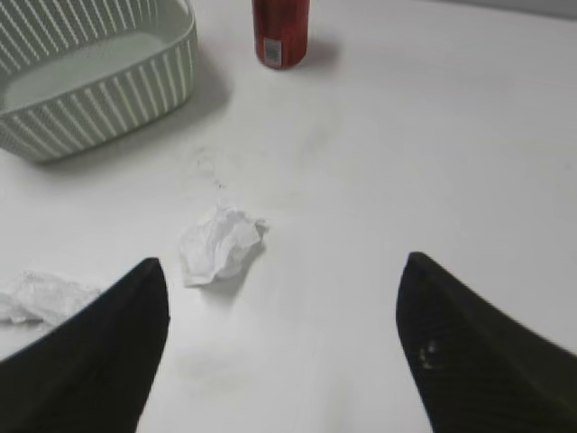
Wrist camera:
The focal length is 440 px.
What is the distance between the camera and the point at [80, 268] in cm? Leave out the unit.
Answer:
36.1
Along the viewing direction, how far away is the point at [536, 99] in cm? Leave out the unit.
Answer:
43.8
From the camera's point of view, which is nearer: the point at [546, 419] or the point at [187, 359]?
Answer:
point at [546, 419]
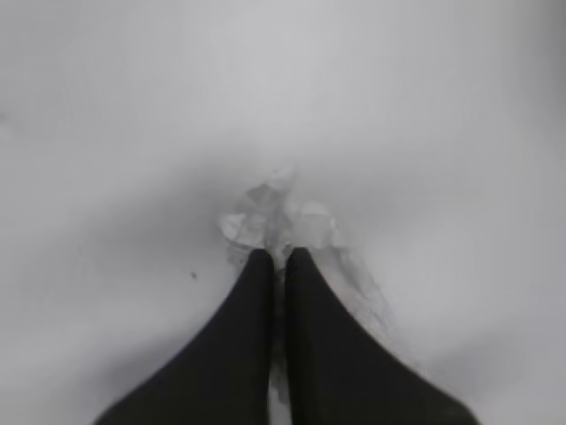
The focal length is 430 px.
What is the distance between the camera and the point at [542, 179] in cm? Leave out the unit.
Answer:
14.2
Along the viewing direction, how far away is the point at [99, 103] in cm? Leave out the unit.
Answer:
14.0
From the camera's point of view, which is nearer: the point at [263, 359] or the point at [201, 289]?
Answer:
point at [263, 359]
